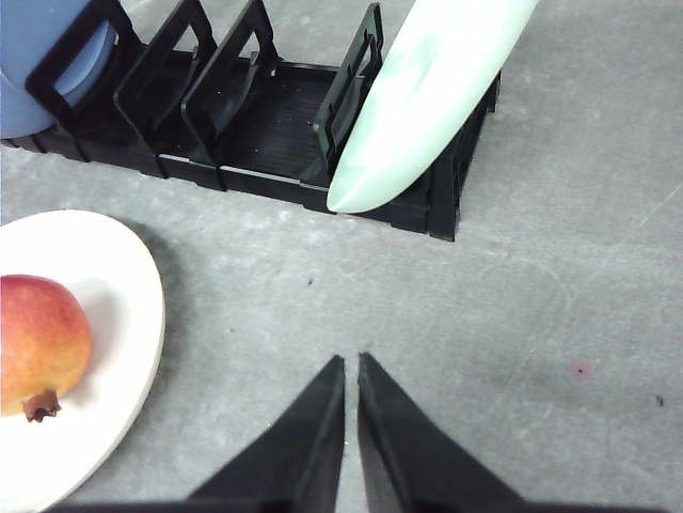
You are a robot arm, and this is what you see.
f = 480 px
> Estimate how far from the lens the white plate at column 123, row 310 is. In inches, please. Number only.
12.5
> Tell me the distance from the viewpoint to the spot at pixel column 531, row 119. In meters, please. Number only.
0.324
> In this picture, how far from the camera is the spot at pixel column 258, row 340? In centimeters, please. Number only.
28.9
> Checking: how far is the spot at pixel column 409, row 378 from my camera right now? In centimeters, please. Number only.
26.0
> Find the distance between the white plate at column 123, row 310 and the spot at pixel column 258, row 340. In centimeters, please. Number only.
9.9
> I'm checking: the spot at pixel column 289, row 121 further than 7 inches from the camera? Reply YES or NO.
YES
